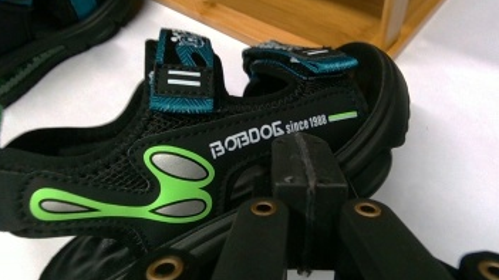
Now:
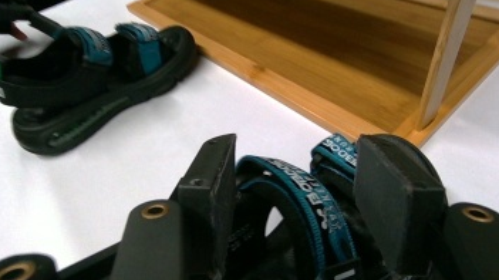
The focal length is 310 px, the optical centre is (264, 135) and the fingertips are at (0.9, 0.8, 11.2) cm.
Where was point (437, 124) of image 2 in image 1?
[400, 45]
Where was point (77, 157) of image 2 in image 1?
[9, 117]
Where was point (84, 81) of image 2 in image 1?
[1, 26]
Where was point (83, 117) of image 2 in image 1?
[10, 71]
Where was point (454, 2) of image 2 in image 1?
out of view
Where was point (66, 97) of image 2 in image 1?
out of view
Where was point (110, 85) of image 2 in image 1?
[38, 33]
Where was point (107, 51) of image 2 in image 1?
out of view
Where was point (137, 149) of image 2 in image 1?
[79, 103]
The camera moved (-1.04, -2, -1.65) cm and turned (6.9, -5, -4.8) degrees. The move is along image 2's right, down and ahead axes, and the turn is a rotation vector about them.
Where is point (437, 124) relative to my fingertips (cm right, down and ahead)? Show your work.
In image 1: (400, 45)
Lens distortion: small
With the camera's turn undone = (400, 45) rotated by (-6.9, 5, 4.8) degrees = (435, 94)
Parallax in y = 94 - 124 = -30 px
Pixels from centre = 94 - 135 = -41 px
Depth = (focal length * move down - pixels from centre * move ahead) / parallax = (310 * (-2) - (-41) * (-1.65)) / (-30) = (-620 - 67.65) / (-30) = -687.65 / (-30) = 22.9 cm
Right of the camera = (x - centre x) * depth / focal length = (437 - 264) * 22.9 / 310 = 12.8 cm
Down from the camera = (y - centre y) * depth / focal length = (124 - 135) * 22.9 / 310 = -0.8 cm
Offset = (right, down, depth) - fingertips = (12.8, -0.8, 22.9) - (0.9, 0.8, 11.2) = (11.9, -1.6, 11.7) cm
If I closed now, would that point be between the fingertips? no
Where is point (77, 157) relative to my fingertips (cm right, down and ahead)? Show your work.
In image 1: (9, 117)
Lens distortion: small
With the camera's turn undone = (9, 117) rotated by (-6.9, 5, 4.8) degrees = (53, 136)
Parallax in x = 53 - 77 = -24 px
Pixels from centre = 53 - 264 = -211 px
Depth = (focal length * move right - pixels from centre * move ahead) / parallax = (310 * (-1.04) - (-211) * (-1.65)) / (-24) = (-322.4 - 348.15) / (-24) = -670.55 / (-24) = 27.9 cm
Right of the camera ~ -17.0 cm
Down from the camera ~ 1.9 cm
Offset = (right, down, depth) - fingertips = (-17.0, 1.9, 27.9) - (0.9, 0.8, 11.2) = (-17.9, 1.1, 16.7) cm
If I closed now, would that point be between the fingertips? no
